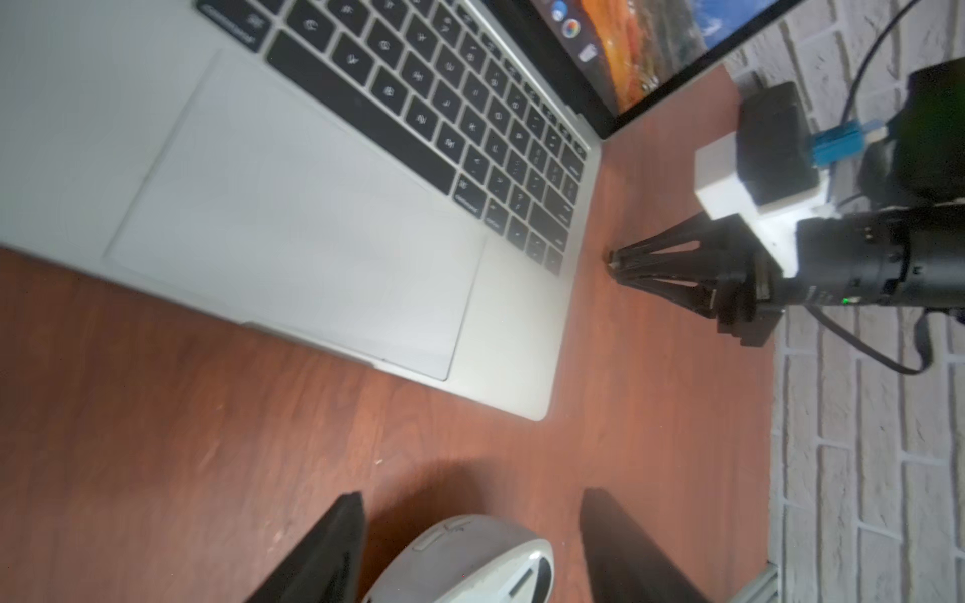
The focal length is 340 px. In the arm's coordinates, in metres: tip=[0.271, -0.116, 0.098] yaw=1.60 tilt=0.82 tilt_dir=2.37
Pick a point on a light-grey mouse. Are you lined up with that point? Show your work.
Light-grey mouse: pixel (459, 564)
Spot straight below the gripper: (364, 432)
Gap right in the image ~ 0.029 m
Gap up in the image ~ -0.050 m
Image right, in the arm's axes = (cos(yaw), sin(yaw)) = (cos(1.60), sin(1.60)) = (-0.029, 1.000)
Image up, in the arm's axes = (-sin(yaw), cos(yaw)) = (-1.000, -0.029)
Move = gap right * image right + gap up * image up = 0.029 * (-0.029, 1.000) + (-0.050) * (-1.000, -0.029) = (0.049, 0.030) m
Target = tip + move = (0.271, -0.116) + (0.049, 0.030) = (0.320, -0.086) m
Length of the move = sqrt(0.049**2 + 0.030**2) = 0.057 m
Lined up (within 0.02 m)? 0.057 >= 0.02, so no
